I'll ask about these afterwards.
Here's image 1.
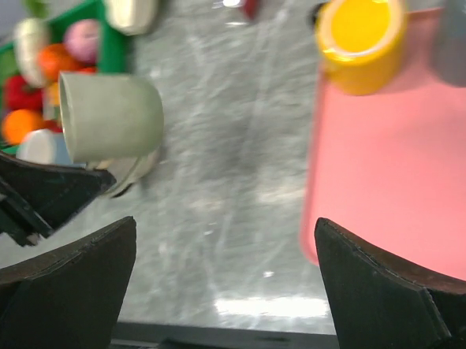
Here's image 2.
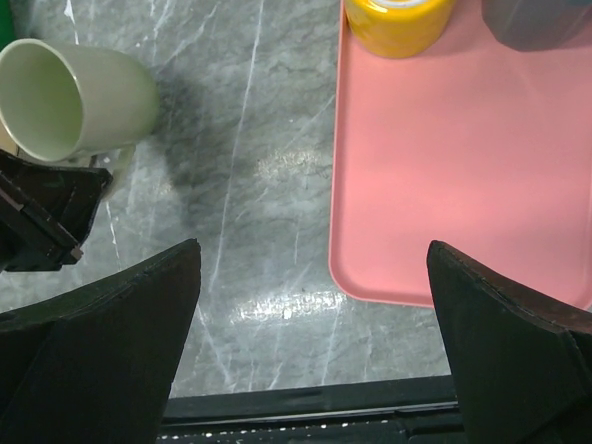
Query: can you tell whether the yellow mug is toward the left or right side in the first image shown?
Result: right
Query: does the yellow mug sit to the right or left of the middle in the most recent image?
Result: right
